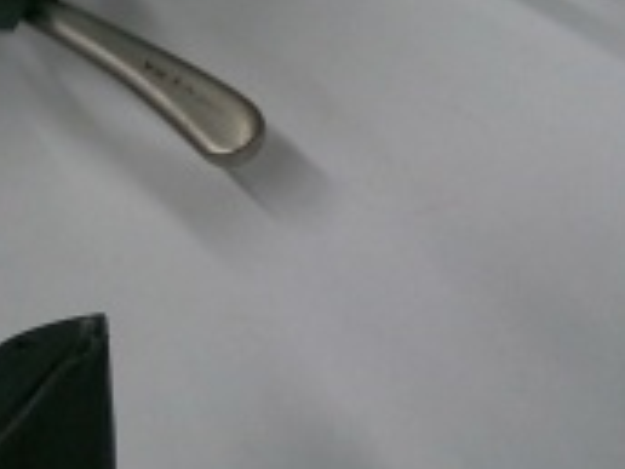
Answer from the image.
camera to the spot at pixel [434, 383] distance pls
0.157 m
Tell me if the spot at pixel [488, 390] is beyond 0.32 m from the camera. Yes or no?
No
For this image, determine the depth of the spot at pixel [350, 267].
0.181 m
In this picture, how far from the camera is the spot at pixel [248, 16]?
0.254 m
